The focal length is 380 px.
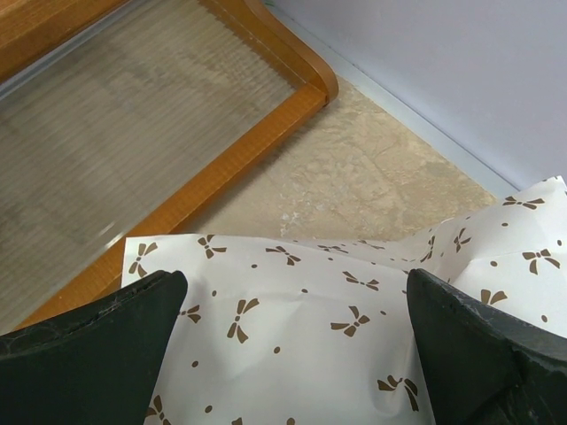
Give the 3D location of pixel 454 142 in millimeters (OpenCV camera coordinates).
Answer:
(143, -59, 310)

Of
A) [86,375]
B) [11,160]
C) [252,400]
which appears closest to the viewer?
[86,375]

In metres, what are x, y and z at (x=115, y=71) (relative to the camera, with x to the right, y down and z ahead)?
(-0.128, -0.108, 0.302)

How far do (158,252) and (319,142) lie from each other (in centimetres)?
16.3

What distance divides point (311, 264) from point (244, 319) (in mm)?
38

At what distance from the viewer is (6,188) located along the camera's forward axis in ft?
0.900

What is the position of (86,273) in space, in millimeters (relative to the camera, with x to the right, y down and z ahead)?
(-118, 37, 237)

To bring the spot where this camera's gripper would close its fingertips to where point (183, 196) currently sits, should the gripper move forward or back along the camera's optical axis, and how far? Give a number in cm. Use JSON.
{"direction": "forward", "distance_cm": 10.4}

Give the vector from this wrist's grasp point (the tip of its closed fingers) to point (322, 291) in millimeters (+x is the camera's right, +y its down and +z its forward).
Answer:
(13, 7, 8)

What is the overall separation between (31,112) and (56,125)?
0.021 meters

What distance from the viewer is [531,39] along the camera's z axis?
0.206 meters

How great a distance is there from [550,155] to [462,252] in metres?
0.157

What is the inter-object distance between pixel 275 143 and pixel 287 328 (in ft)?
0.499

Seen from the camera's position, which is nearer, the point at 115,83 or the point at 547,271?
the point at 547,271

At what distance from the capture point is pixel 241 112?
294 millimetres

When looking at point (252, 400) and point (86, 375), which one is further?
point (252, 400)

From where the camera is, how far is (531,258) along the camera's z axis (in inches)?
5.74

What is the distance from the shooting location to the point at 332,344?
140 millimetres

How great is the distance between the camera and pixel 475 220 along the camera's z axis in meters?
0.169

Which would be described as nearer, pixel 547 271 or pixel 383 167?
pixel 547 271

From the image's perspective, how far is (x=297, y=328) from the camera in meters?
0.147

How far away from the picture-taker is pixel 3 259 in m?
0.261

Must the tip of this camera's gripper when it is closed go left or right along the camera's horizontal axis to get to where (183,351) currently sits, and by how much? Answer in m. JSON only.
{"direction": "left", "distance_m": 0.043}

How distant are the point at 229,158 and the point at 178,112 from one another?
67 mm

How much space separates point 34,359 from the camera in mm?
74

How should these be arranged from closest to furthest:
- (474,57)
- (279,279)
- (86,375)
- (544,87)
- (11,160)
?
(86,375), (279,279), (544,87), (474,57), (11,160)

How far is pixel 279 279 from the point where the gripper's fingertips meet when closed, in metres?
0.014
